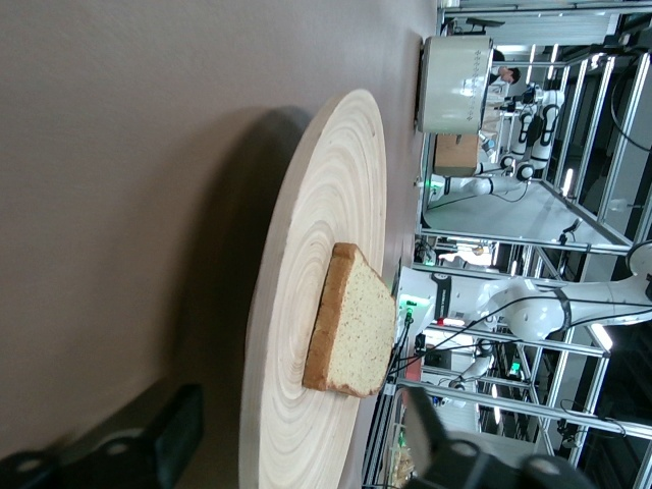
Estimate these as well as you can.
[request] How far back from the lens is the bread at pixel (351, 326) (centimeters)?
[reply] The depth is 32.0 cm.
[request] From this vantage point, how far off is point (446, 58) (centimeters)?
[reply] Close to 99.0 cm.
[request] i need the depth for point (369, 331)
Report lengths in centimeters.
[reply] It's 35.1 cm away.
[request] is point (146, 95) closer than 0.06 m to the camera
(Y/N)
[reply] N
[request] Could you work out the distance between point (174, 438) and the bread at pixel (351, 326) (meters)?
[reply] ~0.205 m
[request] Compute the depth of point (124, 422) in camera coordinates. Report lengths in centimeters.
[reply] It's 13.3 cm away.
